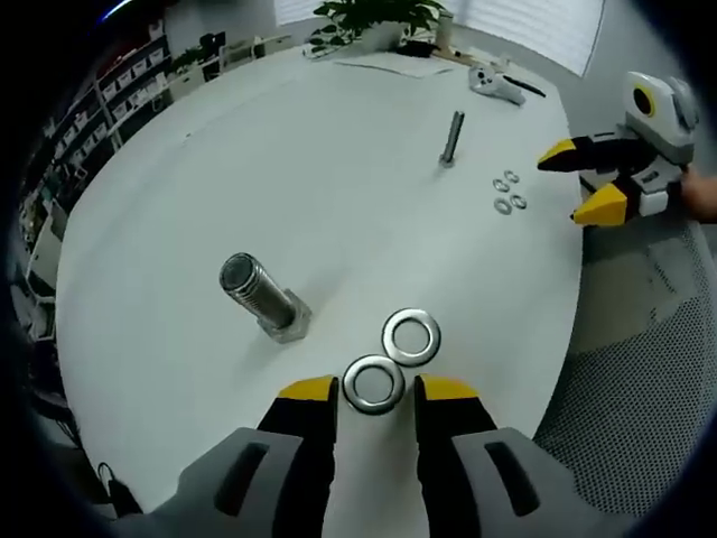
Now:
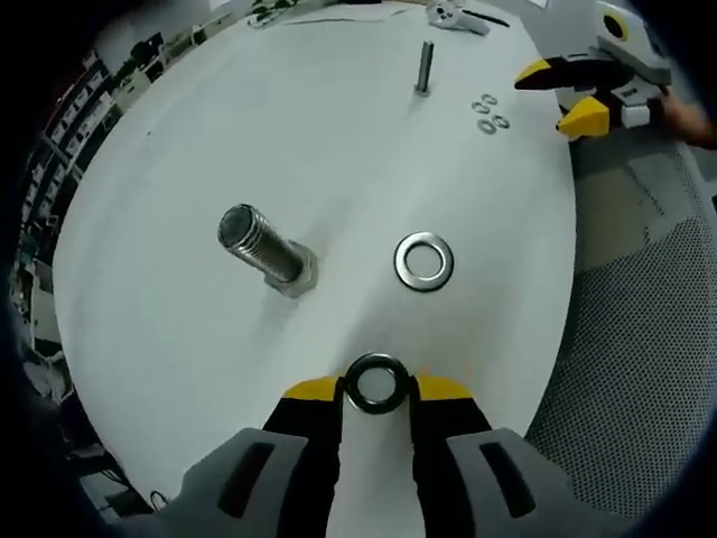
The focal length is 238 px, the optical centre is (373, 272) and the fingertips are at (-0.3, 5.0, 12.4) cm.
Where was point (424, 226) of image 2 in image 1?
[417, 303]
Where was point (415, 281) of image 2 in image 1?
[398, 356]
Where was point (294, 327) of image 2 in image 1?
[278, 368]
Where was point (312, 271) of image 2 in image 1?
[303, 324]
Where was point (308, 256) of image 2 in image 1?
[302, 309]
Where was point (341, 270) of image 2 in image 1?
[330, 329]
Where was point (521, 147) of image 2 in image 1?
[534, 230]
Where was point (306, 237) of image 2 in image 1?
[302, 290]
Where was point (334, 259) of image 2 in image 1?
[326, 317]
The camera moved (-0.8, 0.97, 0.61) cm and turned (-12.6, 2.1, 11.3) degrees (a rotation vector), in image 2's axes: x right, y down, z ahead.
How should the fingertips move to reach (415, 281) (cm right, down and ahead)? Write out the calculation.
In image 1: (398, 356)
Lens distortion: too large to triangulate
Depth by eye ≈ 13.7 cm
Right of the camera = (x - centre x) × depth / focal length = (415 - 373) × 13.7 / 238 = 2.4 cm
Down from the camera = (y - centre y) × depth / focal length = (281 - 272) × 13.7 / 238 = 0.5 cm
From the fingertips = (right, down, depth) - fingertips = (2.4, 0.5, 13.7) - (-0.3, 5.0, 12.4) = (2.7, -4.5, 1.3) cm
Would closing now pinch that exact spot? no
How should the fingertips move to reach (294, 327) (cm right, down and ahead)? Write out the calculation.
In image 1: (278, 368)
Lens distortion: too large to triangulate
Depth by eye ≈ 13.2 cm
Right of the camera ≈ -4.7 cm
Down from the camera ≈ 3.2 cm
From the fingertips = (right, down, depth) - fingertips = (-4.7, 3.2, 13.2) - (-0.3, 5.0, 12.4) = (-4.4, -1.8, 0.8) cm
Would closing now pinch that exact spot? maybe
